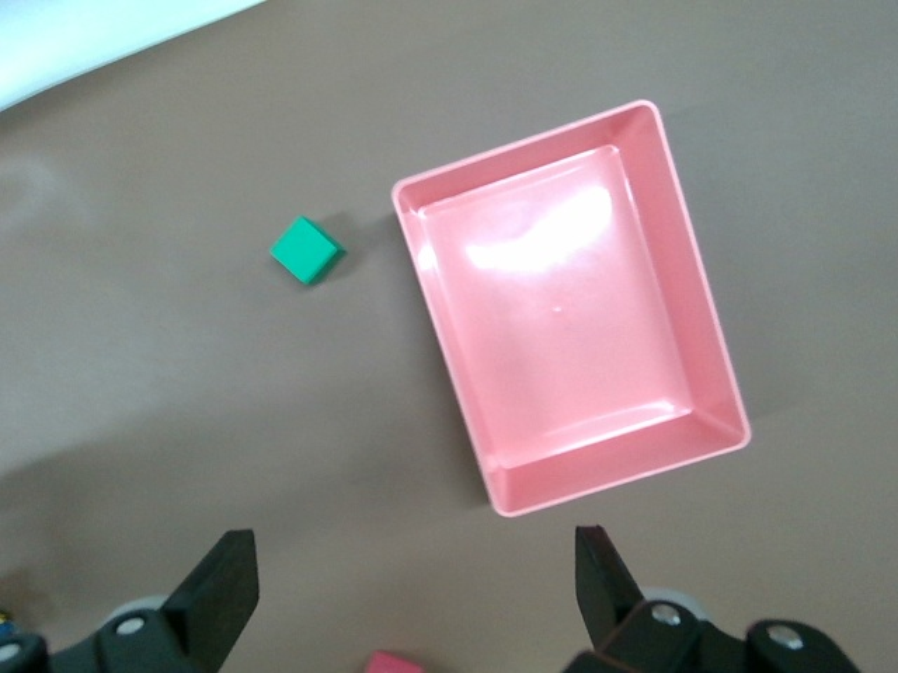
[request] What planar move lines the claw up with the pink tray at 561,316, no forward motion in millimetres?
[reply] The end effector points straight at the pink tray at 561,316 after shifting 132 mm right and 35 mm up.
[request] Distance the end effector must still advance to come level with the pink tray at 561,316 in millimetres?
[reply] The axial distance from the jaws to the pink tray at 561,316 is 422 mm.
